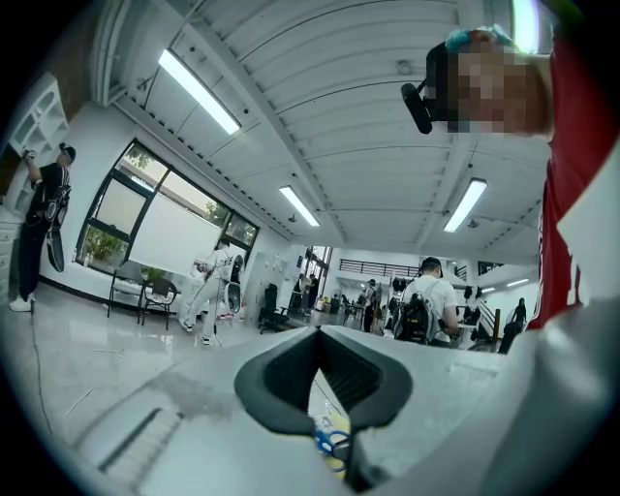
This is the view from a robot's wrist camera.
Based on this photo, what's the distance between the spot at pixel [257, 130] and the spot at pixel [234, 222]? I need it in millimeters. 2264mm
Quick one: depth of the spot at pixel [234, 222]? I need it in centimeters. 322.3cm
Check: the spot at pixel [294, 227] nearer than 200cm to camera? no
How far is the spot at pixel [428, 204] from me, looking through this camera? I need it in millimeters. 1956mm
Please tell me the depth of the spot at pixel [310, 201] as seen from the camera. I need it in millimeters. 2805mm
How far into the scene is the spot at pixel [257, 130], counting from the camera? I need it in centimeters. 147.7cm
